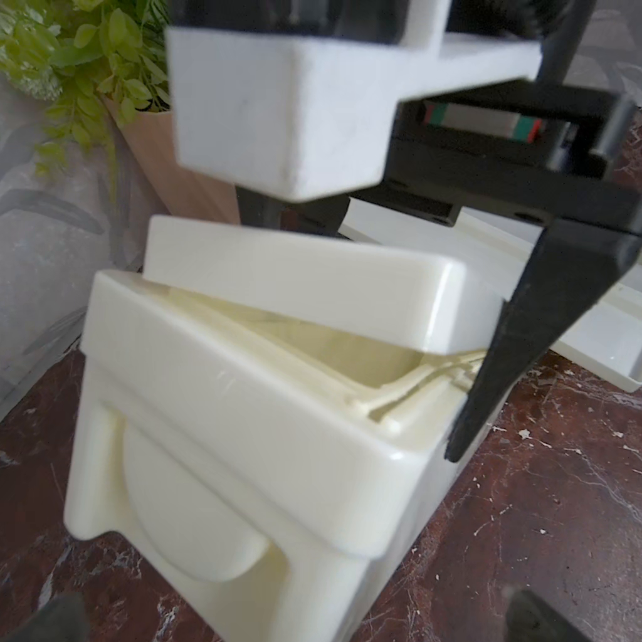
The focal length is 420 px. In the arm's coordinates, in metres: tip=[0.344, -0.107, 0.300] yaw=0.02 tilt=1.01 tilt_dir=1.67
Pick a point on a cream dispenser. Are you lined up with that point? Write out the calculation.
Cream dispenser: pixel (247, 416)
Spot straight below the gripper: (293, 612)
Error right in the image ~ -0.004 m
Error up in the image ~ 0.031 m
Image right, in the arm's axes = (cos(yaw), sin(yaw)) = (cos(0.02), sin(0.02)) = (1.000, 0.020)
Image up, in the arm's axes = (-sin(yaw), cos(yaw)) = (-0.020, 1.000)
Move = error right * image right + error up * image up = -0.004 * (1.000, 0.020) + 0.031 * (-0.020, 1.000) = (-0.005, 0.031) m
New position = tip + move = (0.344, -0.107) + (-0.005, 0.031) = (0.339, -0.076) m
Length of the move = sqrt((-0.005)**2 + 0.031**2) = 0.031 m
Lined up (within 0.02 m)? 0.031 >= 0.02, so no
